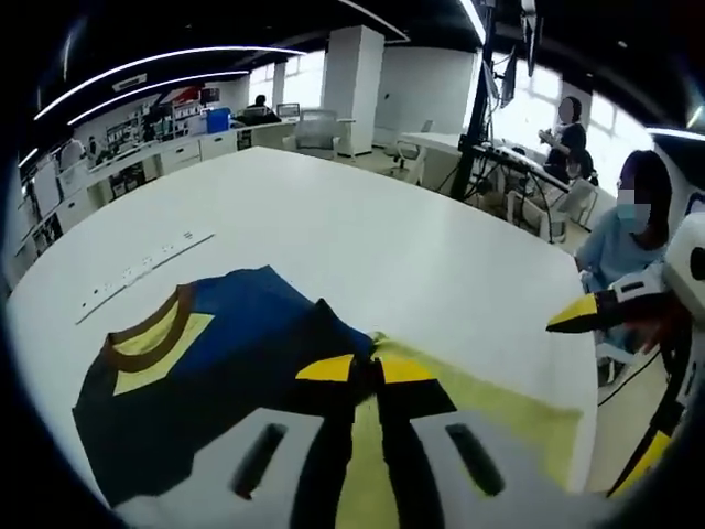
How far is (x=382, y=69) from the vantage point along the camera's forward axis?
383.4cm

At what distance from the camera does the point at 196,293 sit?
206 millimetres

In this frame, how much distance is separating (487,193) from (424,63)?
3900 mm

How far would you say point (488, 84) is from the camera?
0.424m

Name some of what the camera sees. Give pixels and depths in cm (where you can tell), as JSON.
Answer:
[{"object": "yellow template", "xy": [518, 413], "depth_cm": 13.4}, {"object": "white power strip", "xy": [138, 276]}, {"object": "bare white tabletop", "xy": [364, 237], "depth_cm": 33.4}]

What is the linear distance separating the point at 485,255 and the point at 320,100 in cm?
551.4

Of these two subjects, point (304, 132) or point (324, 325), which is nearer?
point (324, 325)

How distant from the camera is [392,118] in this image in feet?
14.210

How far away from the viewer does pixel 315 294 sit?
23.5cm

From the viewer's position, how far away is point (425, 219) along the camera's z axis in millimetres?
404

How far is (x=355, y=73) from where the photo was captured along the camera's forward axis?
3175mm

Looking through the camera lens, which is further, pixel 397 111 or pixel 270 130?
pixel 397 111

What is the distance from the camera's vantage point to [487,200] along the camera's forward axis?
5.016 ft

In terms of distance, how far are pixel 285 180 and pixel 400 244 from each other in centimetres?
34.3

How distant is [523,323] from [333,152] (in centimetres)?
254.8

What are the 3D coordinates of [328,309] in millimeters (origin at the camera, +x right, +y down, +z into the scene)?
(-30, 44, 202)

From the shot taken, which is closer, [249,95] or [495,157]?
[495,157]

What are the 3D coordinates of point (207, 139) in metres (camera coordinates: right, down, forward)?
(-1.445, -1.121, 1.602)
